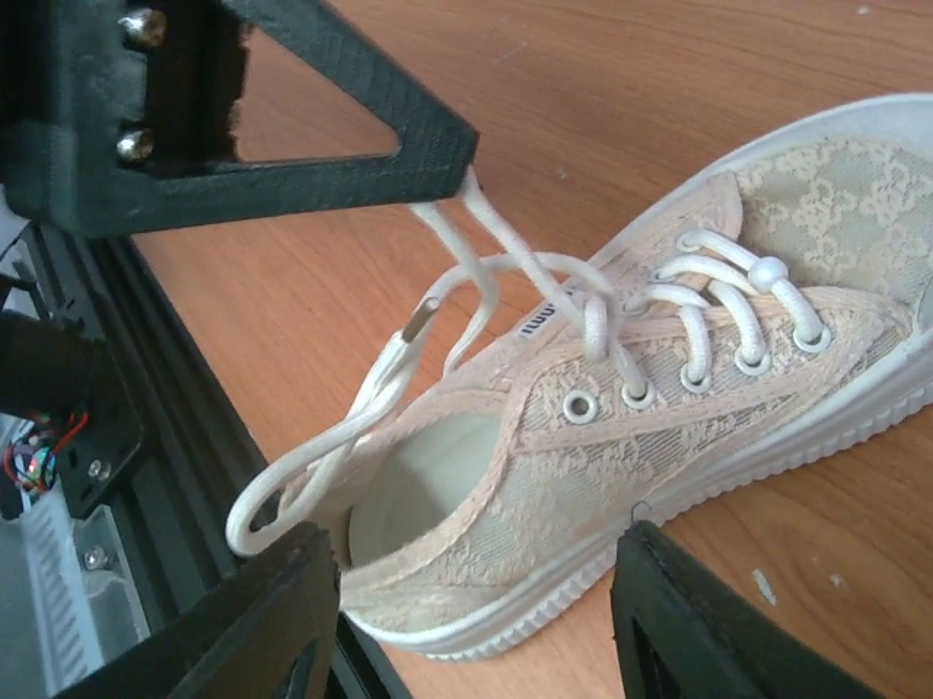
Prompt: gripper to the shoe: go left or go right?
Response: right

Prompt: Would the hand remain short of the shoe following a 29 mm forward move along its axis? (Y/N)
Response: Y.

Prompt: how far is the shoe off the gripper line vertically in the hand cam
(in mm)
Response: up by 10

